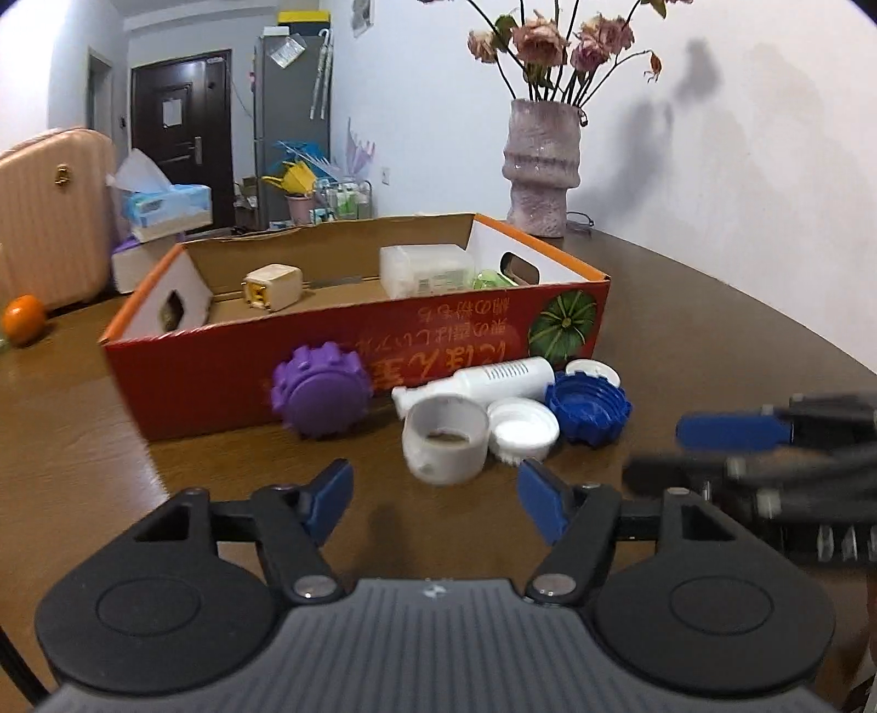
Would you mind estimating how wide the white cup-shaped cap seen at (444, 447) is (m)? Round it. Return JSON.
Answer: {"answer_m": 0.04}
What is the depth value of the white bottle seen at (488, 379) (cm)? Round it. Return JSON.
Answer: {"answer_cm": 23}
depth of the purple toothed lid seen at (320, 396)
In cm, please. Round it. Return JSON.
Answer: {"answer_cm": 20}
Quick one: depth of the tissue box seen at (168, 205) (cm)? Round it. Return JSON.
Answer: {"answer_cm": 39}
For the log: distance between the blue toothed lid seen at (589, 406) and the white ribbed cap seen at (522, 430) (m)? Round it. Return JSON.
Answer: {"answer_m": 0.05}
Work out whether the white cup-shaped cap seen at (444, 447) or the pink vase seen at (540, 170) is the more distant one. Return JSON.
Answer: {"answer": "pink vase"}
